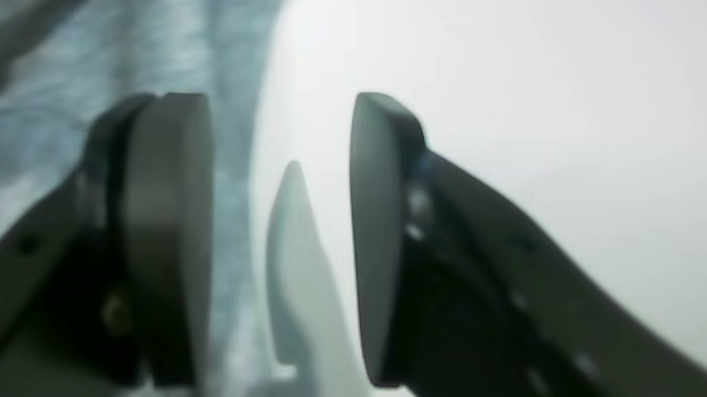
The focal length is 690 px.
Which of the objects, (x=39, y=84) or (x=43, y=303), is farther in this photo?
(x=39, y=84)

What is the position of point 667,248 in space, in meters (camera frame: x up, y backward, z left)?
(-0.012, -0.178, -0.079)

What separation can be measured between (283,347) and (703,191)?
0.368 ft

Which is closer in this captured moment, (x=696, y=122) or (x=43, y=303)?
(x=43, y=303)

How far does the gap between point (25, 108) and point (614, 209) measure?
138 millimetres

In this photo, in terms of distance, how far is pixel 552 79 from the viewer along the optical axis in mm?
169

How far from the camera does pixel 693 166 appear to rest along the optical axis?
0.583 feet

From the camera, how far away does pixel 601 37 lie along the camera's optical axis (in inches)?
6.70

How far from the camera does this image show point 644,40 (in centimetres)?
17.2

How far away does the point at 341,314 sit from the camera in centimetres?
16.4

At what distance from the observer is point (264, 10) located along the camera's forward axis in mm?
147

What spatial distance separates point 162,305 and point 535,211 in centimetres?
11.0

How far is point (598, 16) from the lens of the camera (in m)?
0.169

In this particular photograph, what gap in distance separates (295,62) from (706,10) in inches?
4.08

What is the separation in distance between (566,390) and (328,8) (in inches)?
4.56

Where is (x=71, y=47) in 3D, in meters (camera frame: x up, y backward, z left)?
(0.031, -0.137, 0.058)

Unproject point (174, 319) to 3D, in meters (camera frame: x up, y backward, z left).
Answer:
(-0.015, -0.085, 0.022)

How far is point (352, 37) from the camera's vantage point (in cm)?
15.8

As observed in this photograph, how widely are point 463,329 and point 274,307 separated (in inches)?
3.49

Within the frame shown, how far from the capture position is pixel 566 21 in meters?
0.168
